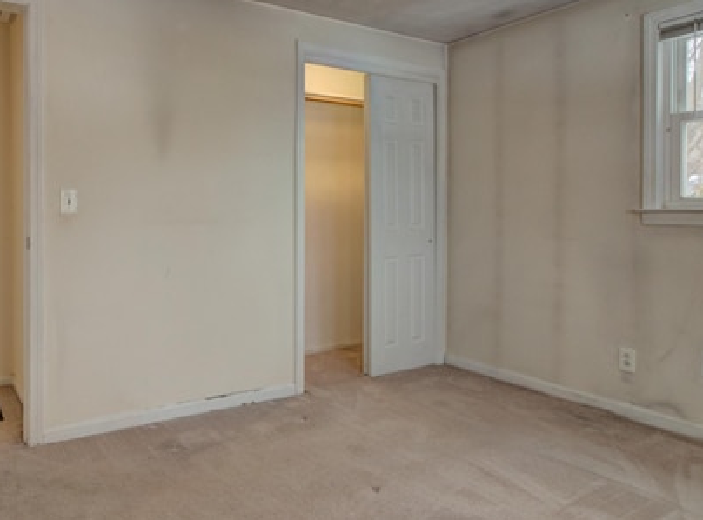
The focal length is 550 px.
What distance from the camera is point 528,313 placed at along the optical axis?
12.2ft

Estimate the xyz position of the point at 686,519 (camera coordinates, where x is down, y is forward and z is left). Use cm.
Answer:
(92, 222, -117)

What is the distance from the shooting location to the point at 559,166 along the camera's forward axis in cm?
348

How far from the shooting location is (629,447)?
2.85 metres

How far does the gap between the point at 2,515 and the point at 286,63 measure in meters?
2.61

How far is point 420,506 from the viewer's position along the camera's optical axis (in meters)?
2.16

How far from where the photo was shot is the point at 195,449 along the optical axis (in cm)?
253

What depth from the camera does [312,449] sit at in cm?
261

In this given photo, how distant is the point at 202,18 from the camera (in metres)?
2.84

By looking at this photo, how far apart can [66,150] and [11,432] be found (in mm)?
1435

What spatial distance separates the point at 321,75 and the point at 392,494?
10.1ft

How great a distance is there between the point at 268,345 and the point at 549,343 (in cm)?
171

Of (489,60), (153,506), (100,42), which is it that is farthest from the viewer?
(489,60)

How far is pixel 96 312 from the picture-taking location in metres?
2.60

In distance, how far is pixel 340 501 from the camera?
2.16 metres

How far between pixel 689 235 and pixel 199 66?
2634 millimetres

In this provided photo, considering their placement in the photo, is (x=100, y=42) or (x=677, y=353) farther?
(x=677, y=353)

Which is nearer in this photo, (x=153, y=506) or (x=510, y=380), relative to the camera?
(x=153, y=506)

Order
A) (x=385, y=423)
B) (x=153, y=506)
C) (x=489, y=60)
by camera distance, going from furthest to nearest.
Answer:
(x=489, y=60), (x=385, y=423), (x=153, y=506)

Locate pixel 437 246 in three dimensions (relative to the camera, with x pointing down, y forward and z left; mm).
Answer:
(-108, 4127, -597)

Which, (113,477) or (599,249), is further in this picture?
(599,249)

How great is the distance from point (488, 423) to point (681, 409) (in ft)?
3.08

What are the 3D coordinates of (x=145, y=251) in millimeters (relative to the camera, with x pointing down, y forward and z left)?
(-44, 2740, 1073)
